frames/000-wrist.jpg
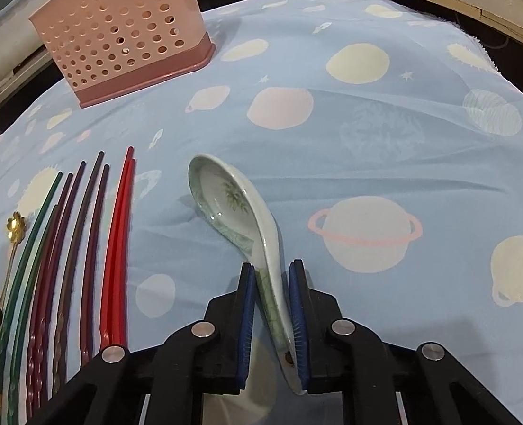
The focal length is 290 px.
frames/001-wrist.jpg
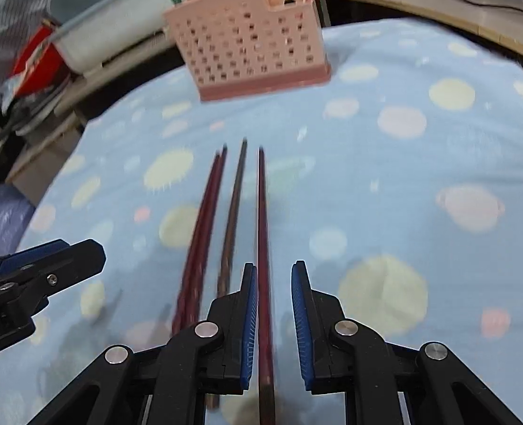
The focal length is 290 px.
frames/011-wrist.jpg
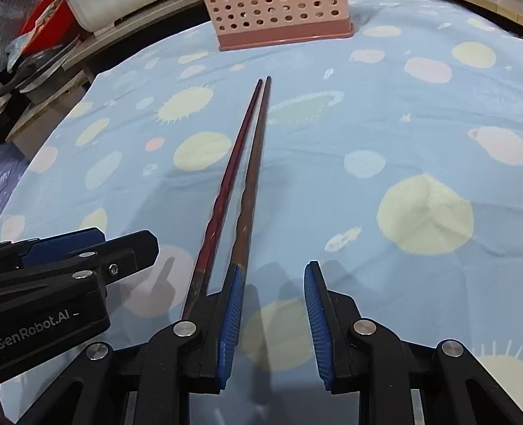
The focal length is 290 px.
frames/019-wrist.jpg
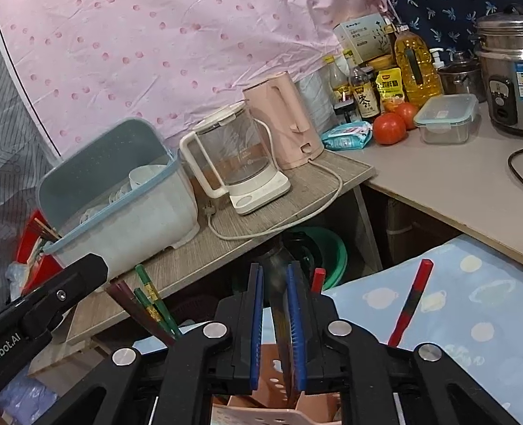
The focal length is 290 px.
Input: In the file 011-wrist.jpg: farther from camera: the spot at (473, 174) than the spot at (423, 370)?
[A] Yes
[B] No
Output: A
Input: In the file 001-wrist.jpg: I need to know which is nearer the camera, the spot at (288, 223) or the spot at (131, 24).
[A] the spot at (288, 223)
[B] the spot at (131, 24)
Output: A
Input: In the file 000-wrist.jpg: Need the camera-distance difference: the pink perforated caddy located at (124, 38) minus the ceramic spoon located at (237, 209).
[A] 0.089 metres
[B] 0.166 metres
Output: A
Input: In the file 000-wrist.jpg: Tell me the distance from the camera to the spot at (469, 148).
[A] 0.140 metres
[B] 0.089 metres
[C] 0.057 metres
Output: A
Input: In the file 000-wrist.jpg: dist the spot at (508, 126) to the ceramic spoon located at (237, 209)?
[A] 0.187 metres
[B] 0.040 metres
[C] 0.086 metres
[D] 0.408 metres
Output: A
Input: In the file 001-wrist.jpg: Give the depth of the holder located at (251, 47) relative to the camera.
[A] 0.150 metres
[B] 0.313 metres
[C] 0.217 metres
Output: B
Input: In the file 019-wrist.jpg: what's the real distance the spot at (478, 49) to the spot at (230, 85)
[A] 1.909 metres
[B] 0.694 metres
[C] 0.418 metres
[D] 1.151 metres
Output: B
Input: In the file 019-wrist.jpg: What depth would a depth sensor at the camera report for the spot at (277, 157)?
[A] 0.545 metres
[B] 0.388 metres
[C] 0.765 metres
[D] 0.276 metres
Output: C
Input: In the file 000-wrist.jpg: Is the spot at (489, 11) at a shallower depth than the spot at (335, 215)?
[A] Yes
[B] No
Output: B
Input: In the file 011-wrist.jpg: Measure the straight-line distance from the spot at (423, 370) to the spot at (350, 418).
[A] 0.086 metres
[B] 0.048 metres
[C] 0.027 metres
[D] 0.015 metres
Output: B
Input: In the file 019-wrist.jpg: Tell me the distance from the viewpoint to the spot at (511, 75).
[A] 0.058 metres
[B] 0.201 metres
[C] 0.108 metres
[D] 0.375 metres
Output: D
